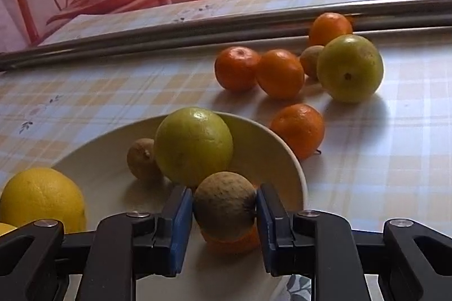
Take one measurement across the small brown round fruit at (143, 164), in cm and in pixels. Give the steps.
Real size ≈ 2.8 cm
Opposite edges: (137, 140), (148, 180)
Size in pixels = √((148 - 137)² + (180 - 140)²) = 41 px
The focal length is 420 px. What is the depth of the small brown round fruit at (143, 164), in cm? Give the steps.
Distance from the camera = focal length · real size / size in pixels = 420 · 2.8 / 41 = 28.7 cm
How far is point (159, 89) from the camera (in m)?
0.388
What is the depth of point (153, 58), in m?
0.454
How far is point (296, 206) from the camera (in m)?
0.194
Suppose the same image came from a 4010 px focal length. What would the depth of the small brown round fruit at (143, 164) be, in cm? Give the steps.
Distance from the camera = focal length · real size / size in pixels = 4010 · 2.8 / 41 = 273.9 cm
